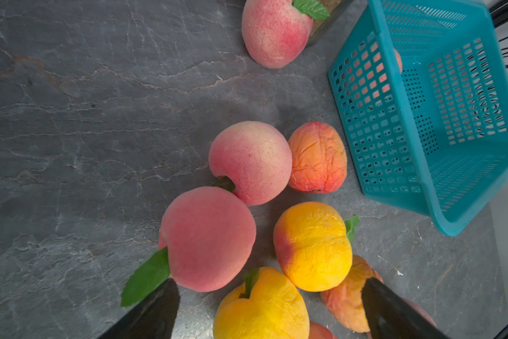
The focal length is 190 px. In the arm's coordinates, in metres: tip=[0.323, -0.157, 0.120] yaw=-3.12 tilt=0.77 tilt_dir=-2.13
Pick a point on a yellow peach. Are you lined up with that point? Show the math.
Yellow peach: pixel (261, 310)
Where the gripper would land if it went straight down: (238, 263)
Gap right in the image ~ 0.019 m
Gap up in the image ~ -0.034 m
Image right, in the arm's axes = (cos(yaw), sin(yaw)) = (cos(-3.12), sin(-3.12)) = (-1.000, -0.022)
Image up, in the arm's axes = (-sin(yaw), cos(yaw)) = (0.022, -1.000)
Move = gap right * image right + gap up * image up = 0.019 * (-1.000, -0.022) + (-0.034) * (0.022, -1.000) = (-0.020, 0.034) m
New position = tip + move = (0.323, -0.157) + (-0.020, 0.034) = (0.303, -0.123) m
Distance to move = sqrt((-0.020)**2 + 0.034**2) = 0.039 m
Lined up (within 0.02 m)? 0.039 >= 0.02, so no
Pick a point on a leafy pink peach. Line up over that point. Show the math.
Leafy pink peach: pixel (207, 238)
Where the gripper would land if it went straight down: (238, 263)
Gap right in the image ~ -0.023 m
Gap up in the image ~ 0.017 m
Image right, in the arm's axes = (cos(yaw), sin(yaw)) = (cos(-3.12), sin(-3.12)) = (-1.000, -0.022)
Image up, in the arm's axes = (-sin(yaw), cos(yaw)) = (0.022, -1.000)
Move = gap right * image right + gap up * image up = -0.023 * (-1.000, -0.022) + 0.017 * (0.022, -1.000) = (0.023, -0.016) m
New position = tip + move = (0.323, -0.157) + (0.023, -0.016) = (0.346, -0.173) m
Distance to move = sqrt(0.023**2 + (-0.016)**2) = 0.028 m
Lined up already (within 0.02 m)? 0.028 >= 0.02, so no
